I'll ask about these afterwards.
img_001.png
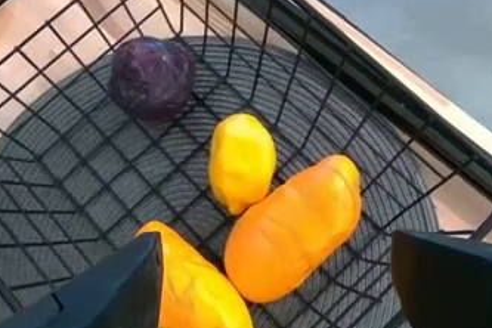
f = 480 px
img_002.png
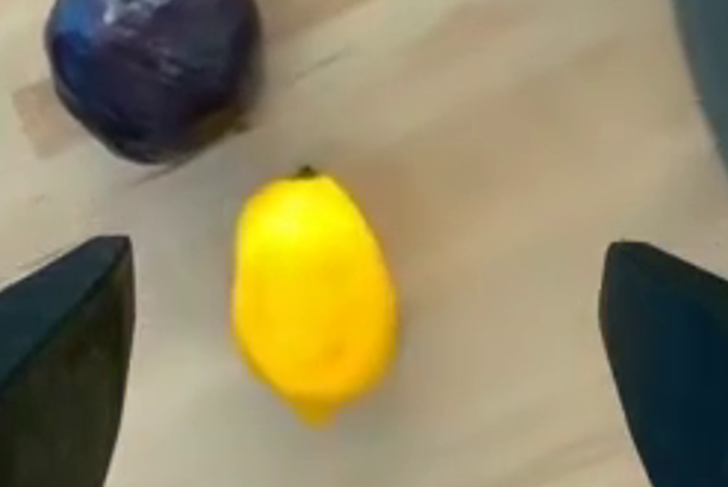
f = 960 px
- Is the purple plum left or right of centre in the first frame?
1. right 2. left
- 2
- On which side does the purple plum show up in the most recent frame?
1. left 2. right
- 1
